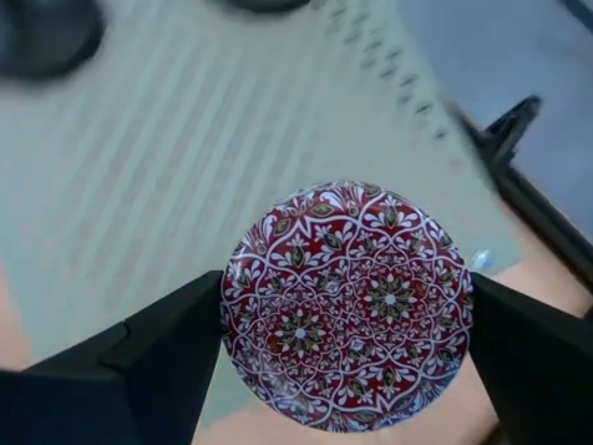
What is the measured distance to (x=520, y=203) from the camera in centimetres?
32.8

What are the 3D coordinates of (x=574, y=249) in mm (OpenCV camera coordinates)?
(229, 23, 324)

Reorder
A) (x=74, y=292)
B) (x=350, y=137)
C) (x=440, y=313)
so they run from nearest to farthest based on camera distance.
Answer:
(x=440, y=313)
(x=74, y=292)
(x=350, y=137)

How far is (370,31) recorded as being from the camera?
0.662 ft

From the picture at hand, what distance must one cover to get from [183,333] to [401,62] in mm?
175

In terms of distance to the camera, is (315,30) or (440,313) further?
(315,30)

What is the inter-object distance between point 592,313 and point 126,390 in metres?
0.382

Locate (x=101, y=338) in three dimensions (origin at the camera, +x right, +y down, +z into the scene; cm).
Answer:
(-3.3, 2.0, 7.0)

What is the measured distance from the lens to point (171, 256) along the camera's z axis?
174mm

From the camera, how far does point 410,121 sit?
0.643 ft

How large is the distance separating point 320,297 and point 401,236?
0.076 ft

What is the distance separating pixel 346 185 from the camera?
3.81 inches

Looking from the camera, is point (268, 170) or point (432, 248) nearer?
point (432, 248)

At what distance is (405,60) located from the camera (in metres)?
0.201

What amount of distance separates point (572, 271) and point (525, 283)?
4.5 cm

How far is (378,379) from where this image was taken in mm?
93

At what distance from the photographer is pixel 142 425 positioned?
65 millimetres

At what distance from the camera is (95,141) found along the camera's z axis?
0.180 metres

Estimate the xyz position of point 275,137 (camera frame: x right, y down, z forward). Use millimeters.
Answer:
(-9, -39, 189)

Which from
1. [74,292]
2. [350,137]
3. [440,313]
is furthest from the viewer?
[350,137]

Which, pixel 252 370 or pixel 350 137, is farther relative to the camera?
pixel 350 137

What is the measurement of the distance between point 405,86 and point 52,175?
0.548 feet

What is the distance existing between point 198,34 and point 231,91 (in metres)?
0.033
